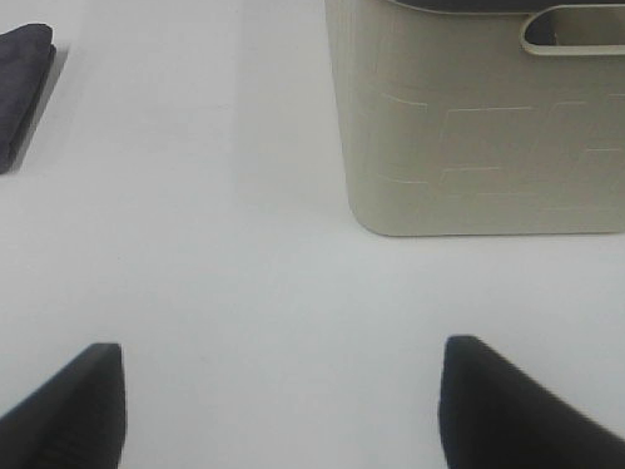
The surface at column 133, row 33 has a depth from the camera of 23.7 inches.
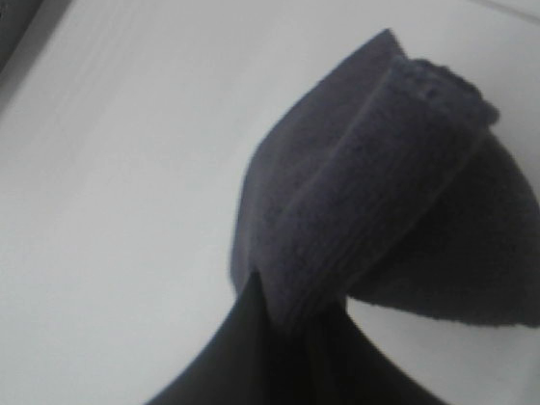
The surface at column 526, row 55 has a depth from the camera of 13.0 inches.
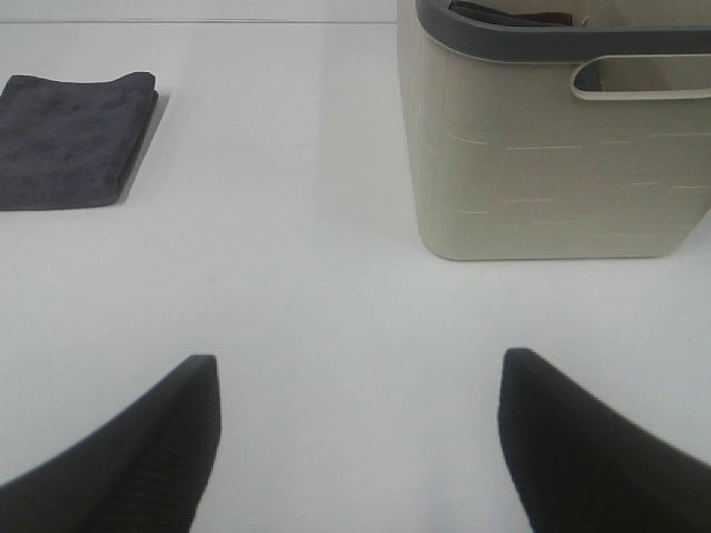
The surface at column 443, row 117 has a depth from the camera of 13.5 inches.
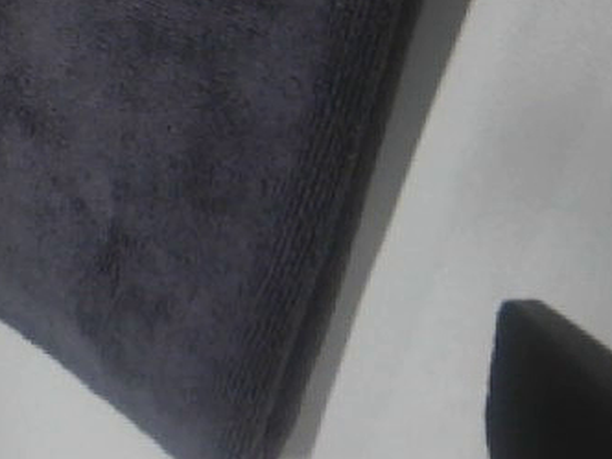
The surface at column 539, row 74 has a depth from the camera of 7.0 inches.
